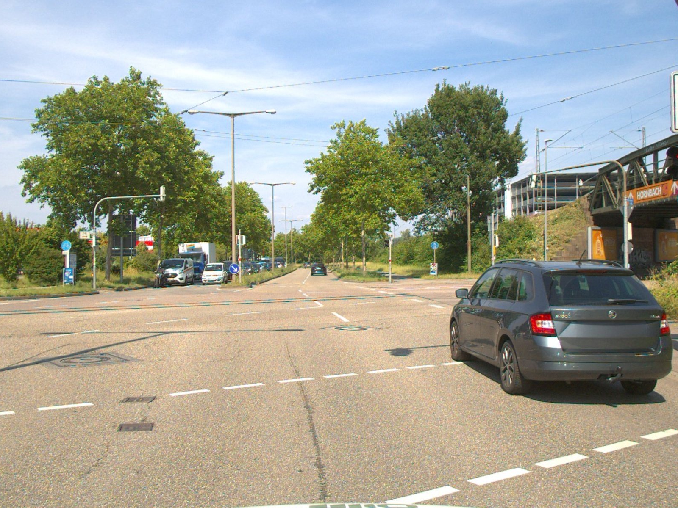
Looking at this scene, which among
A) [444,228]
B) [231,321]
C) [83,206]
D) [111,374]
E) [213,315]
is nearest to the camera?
[111,374]

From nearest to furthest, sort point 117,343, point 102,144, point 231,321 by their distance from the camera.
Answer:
point 117,343, point 231,321, point 102,144

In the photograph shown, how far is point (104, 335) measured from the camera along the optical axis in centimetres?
1313

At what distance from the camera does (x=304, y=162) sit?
57.4 metres

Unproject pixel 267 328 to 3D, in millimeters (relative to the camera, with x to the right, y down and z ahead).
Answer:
(-1520, 1512, 14585)

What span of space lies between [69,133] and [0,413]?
1593 inches

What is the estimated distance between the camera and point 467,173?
61.1m

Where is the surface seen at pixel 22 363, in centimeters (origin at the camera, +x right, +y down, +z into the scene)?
(-461, 151, 990)

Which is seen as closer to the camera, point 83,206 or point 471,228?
point 83,206

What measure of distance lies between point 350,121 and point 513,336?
5271cm

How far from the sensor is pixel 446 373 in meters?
9.09

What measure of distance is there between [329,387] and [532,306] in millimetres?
2468

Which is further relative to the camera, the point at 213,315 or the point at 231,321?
the point at 213,315

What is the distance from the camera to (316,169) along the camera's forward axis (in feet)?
186

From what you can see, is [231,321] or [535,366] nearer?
[535,366]

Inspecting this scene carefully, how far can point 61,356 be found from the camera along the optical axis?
10.6 metres

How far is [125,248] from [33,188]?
320 inches

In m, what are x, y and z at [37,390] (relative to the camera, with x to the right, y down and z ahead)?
(-3.45, 1.49, 7.80)

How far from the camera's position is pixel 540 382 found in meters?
7.30

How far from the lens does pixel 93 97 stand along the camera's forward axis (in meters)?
42.1

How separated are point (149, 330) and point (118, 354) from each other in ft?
11.6

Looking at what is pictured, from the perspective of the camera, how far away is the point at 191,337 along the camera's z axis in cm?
1290

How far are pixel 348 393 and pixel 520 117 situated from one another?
62.5 metres
